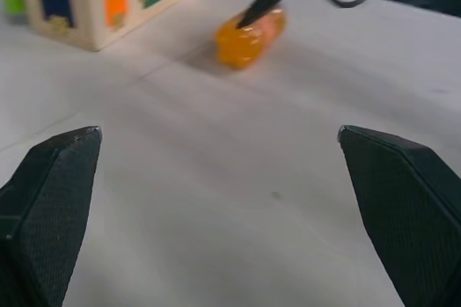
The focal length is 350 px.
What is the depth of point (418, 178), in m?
0.067
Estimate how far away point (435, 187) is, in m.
0.063
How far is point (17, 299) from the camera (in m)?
0.061
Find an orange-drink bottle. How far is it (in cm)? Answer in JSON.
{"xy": [242, 46], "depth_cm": 36.7}
